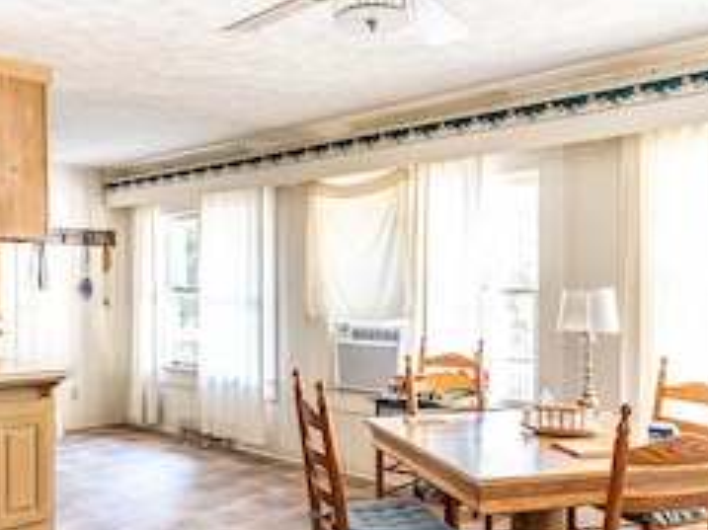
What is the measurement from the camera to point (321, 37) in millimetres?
3637

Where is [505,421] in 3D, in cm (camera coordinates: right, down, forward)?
(65, 68, 339)

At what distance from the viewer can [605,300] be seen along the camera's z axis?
11.3 feet

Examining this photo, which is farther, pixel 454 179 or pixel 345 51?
pixel 454 179

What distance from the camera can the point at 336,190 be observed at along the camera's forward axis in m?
5.62

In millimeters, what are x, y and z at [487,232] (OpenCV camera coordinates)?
(815, -190, 4857)

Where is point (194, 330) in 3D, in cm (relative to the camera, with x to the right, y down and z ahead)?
(-145, 60, 711)

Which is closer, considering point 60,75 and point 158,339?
point 60,75

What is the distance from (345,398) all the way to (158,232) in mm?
2747

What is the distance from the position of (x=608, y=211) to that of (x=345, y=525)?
7.72ft

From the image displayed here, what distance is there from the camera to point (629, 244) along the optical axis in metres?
4.07

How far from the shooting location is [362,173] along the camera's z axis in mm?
5415

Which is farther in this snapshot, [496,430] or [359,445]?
[359,445]

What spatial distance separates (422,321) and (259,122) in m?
1.79

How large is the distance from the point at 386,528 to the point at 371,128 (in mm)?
3115

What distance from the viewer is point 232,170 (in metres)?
6.37

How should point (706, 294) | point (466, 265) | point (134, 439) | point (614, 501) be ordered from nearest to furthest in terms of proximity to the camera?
point (614, 501), point (706, 294), point (466, 265), point (134, 439)

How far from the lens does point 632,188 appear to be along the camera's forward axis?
161 inches

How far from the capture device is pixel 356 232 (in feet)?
18.1

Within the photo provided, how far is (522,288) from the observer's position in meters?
4.70

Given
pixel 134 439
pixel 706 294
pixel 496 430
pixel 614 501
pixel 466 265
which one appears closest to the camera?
pixel 614 501

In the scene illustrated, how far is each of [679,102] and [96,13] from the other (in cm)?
269

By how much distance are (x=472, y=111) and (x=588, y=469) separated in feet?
9.17
